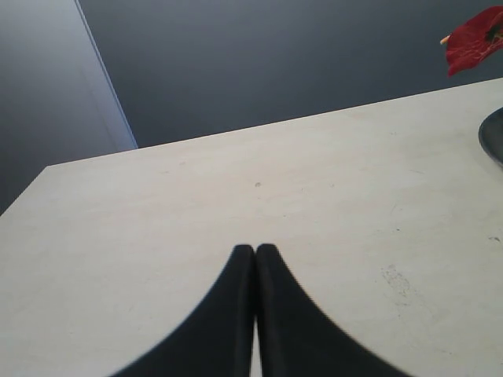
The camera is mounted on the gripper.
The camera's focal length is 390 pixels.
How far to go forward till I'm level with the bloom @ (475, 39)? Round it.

about 36 cm

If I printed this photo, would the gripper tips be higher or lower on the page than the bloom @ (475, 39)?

lower

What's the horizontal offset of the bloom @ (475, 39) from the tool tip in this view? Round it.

right by 25 cm

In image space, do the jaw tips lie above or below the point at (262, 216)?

below

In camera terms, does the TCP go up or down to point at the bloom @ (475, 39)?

up

